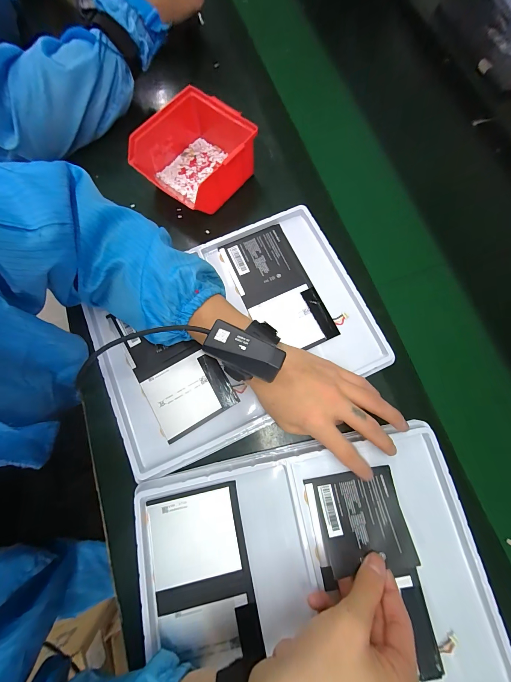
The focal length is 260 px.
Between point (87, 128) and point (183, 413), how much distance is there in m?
0.432

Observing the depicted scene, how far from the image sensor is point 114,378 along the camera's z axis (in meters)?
0.306

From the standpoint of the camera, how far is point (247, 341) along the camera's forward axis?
22.5 cm

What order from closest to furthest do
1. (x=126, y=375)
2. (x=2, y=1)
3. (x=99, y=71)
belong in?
(x=126, y=375) → (x=99, y=71) → (x=2, y=1)

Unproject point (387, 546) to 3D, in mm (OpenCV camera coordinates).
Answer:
(124, 193, 246)

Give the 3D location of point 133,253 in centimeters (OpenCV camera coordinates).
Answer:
(-12.3, -8.8, 26.5)

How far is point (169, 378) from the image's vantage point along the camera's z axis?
310mm

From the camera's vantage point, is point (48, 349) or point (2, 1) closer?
point (48, 349)

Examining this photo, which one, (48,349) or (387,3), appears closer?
(48,349)

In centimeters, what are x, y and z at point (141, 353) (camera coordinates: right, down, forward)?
(-13.8, 1.5, 31.7)

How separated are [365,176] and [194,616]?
3.307ft

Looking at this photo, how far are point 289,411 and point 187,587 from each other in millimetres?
195

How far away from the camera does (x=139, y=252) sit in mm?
266

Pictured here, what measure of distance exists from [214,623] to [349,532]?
15.1 centimetres

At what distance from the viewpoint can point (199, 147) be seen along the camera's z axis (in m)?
0.402

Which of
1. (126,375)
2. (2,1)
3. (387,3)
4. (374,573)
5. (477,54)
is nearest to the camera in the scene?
(374,573)

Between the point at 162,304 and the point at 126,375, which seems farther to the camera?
the point at 126,375

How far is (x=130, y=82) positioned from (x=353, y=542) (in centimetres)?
64.3

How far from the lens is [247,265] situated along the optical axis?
347mm

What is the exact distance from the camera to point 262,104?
1.425 ft

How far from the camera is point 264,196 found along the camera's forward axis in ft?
1.312

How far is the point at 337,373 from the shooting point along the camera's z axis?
268 millimetres

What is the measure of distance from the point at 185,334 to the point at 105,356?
4.12 inches
